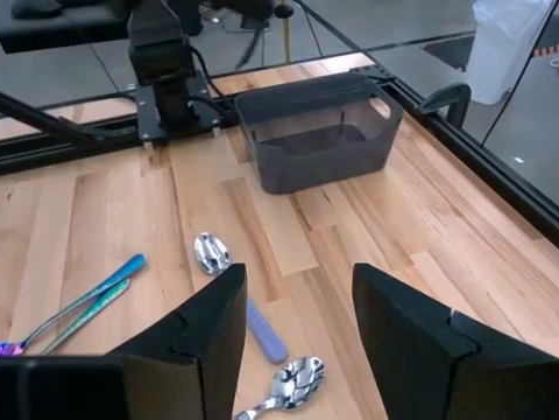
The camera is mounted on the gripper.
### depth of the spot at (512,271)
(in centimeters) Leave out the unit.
39.5

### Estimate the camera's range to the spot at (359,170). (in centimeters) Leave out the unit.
50.7

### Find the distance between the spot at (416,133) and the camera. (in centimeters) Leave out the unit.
58.1

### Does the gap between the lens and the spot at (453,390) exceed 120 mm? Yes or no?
No

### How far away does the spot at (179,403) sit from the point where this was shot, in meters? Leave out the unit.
0.047

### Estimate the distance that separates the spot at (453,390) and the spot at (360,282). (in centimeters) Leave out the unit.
4.2

